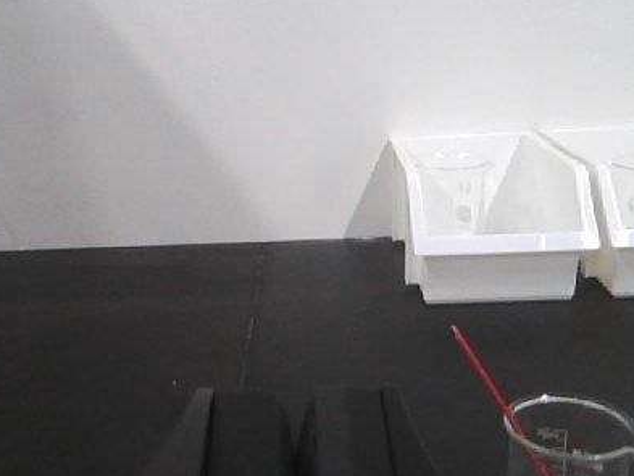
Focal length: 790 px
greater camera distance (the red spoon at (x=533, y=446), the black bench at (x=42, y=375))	the black bench
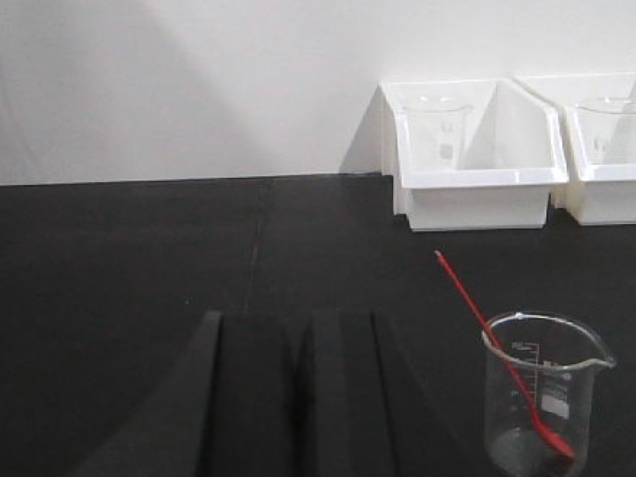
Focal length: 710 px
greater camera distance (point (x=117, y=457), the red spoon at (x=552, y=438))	the red spoon at (x=552, y=438)
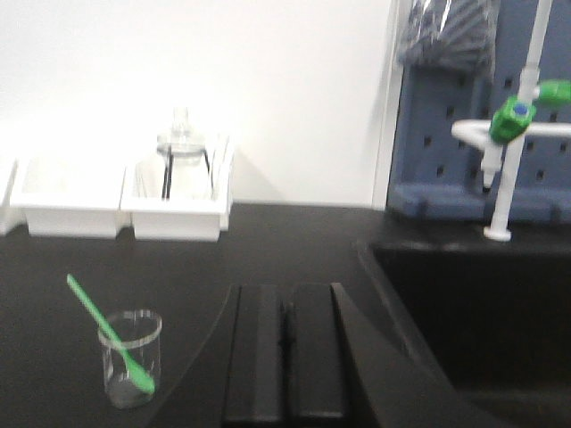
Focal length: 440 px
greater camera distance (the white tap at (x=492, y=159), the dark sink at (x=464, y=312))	the dark sink
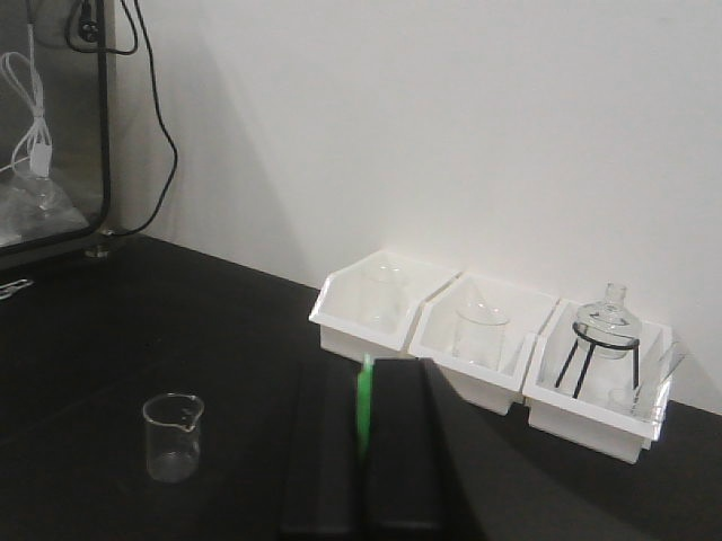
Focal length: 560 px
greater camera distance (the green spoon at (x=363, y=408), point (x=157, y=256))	point (x=157, y=256)
